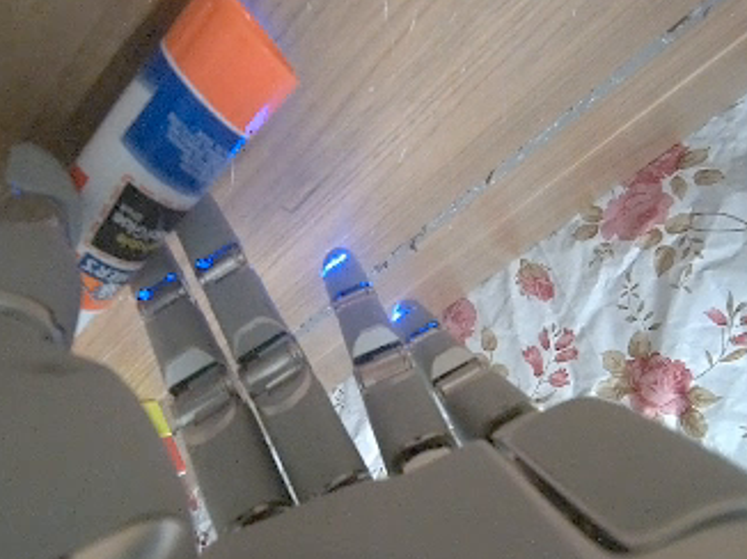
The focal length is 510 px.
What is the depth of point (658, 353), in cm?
47.4
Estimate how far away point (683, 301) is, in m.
0.463
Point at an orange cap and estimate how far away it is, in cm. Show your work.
Location: (227, 56)
Endpoints: (197, 88), (260, 25)
Apparent size = √((260 − 197)² + (88 − 25)²) = 89 px
True size ≈ 1.8 cm
Distance = focal length × true size / apparent size = 510 × 1.8 / 89 = 10.3 cm
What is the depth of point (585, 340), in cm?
51.0
